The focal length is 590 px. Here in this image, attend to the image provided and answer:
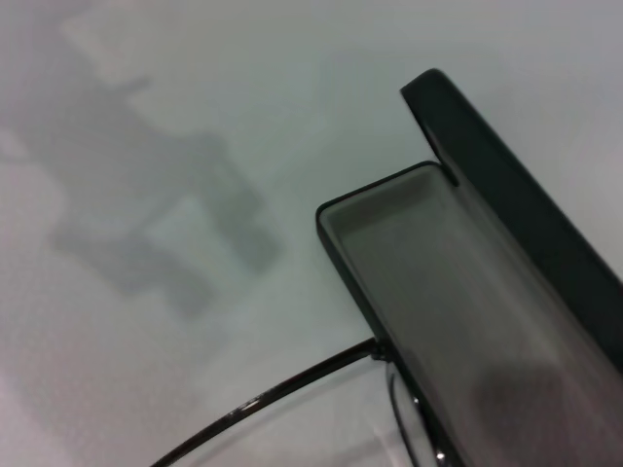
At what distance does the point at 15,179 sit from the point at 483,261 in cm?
22.1

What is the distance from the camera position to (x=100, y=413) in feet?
0.758

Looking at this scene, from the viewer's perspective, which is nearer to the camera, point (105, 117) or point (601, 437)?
point (601, 437)

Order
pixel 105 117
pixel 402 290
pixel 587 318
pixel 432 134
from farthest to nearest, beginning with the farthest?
pixel 105 117, pixel 402 290, pixel 432 134, pixel 587 318

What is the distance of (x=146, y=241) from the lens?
26.8cm

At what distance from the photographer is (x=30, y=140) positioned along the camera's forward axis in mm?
294

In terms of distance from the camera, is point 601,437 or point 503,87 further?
point 503,87

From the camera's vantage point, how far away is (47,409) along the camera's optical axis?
23.2cm

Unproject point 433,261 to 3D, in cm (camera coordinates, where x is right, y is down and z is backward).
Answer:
(5.0, 1.1, -25.5)

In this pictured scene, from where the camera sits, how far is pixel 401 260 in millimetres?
255

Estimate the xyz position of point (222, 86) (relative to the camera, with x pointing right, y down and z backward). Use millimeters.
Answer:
(-50, -79, -312)

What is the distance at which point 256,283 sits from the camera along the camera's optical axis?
25.8cm

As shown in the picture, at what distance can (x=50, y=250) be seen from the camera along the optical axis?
0.265 metres

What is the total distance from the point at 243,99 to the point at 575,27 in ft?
0.617

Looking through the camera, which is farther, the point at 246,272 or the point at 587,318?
the point at 246,272

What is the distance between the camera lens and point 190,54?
322mm

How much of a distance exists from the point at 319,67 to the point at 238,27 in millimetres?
55

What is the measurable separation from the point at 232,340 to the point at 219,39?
17.4 cm

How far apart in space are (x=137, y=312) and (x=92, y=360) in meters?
0.025

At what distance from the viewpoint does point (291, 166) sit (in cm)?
28.8

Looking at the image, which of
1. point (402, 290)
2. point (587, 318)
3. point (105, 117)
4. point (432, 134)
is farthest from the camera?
point (105, 117)

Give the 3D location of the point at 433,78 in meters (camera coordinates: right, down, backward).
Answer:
(0.041, -0.056, -0.211)
